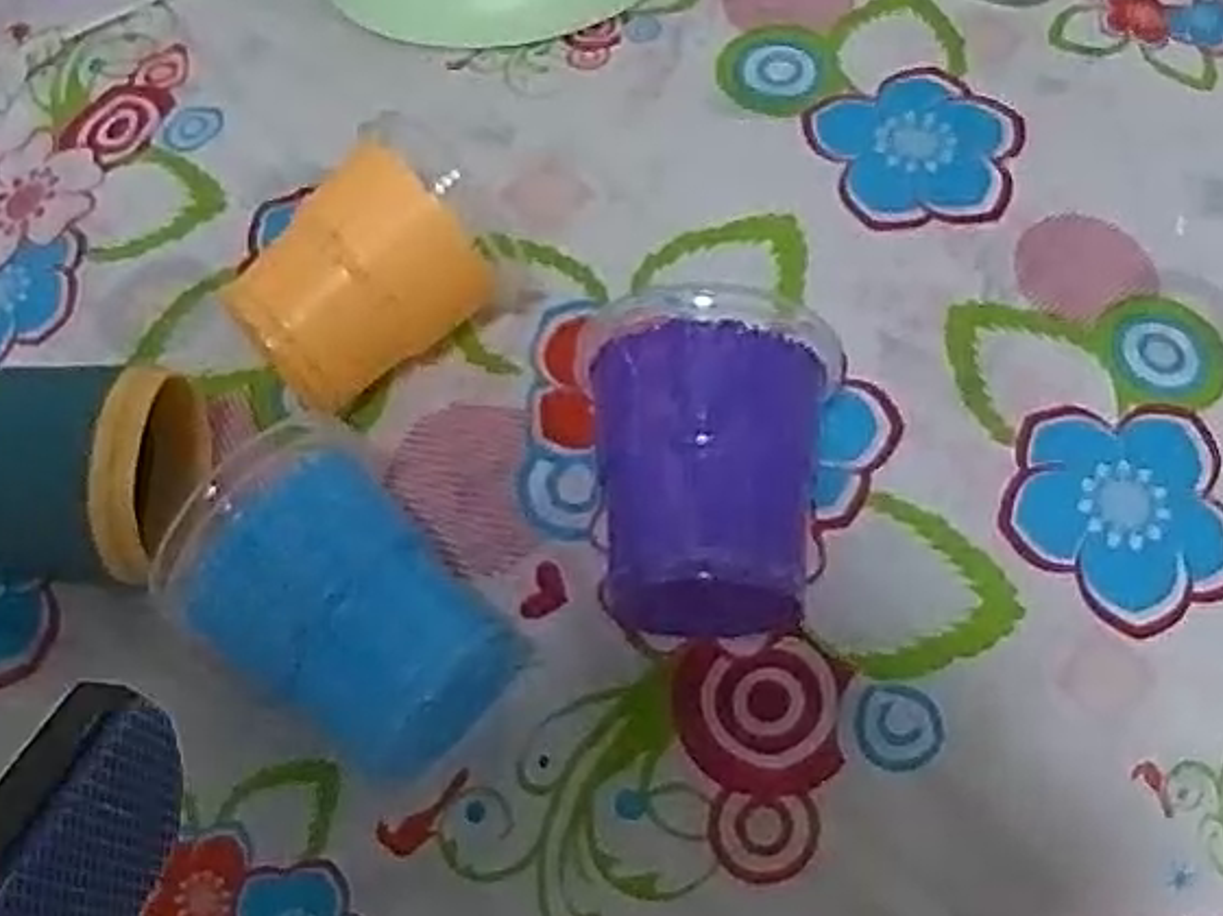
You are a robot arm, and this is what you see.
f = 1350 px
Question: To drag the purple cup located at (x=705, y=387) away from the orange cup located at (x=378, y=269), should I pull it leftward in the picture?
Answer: No

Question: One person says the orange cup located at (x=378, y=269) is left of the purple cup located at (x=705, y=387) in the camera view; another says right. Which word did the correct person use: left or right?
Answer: Left

